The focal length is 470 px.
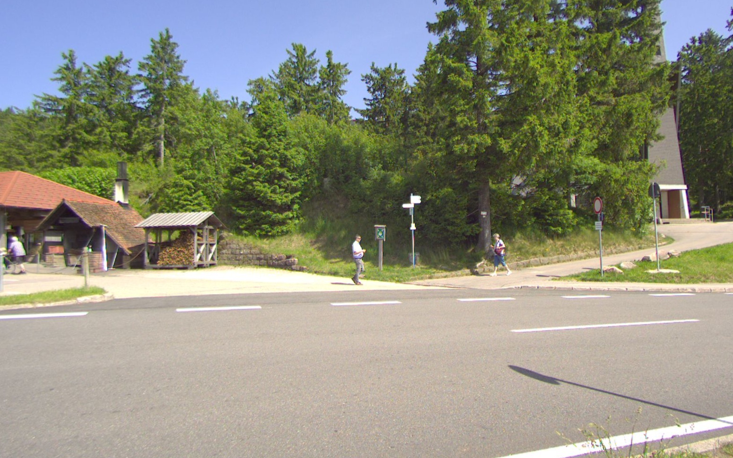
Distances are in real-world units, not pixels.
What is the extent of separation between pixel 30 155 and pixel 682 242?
77.3 meters

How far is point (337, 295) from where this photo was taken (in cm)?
1073

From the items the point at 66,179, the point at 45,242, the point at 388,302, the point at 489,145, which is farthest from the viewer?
the point at 66,179

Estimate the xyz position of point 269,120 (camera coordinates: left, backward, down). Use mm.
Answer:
(5709, -27417, -6159)

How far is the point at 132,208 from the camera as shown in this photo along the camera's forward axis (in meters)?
29.1

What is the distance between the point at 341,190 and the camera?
27.5 metres

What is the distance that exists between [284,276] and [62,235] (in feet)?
50.1

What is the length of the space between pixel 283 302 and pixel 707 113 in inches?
2288

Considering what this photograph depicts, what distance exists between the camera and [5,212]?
84.6ft

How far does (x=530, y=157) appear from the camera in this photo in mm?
17862

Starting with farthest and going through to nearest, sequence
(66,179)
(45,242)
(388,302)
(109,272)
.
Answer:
(66,179)
(45,242)
(109,272)
(388,302)

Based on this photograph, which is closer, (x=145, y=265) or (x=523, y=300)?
(x=523, y=300)

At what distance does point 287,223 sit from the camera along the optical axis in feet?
87.0

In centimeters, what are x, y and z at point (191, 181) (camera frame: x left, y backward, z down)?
(1082, -2887, -282)

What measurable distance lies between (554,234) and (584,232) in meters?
1.70

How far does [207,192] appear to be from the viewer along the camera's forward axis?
29278 mm

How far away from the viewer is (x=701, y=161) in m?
52.8

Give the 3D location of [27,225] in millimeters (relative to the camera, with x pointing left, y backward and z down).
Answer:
(19087, -26413, -173)

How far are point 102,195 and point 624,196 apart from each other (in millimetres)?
33767

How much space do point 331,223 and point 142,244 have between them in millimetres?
9911

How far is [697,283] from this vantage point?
1399 cm

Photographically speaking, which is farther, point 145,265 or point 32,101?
point 32,101

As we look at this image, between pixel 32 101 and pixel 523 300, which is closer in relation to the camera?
pixel 523 300
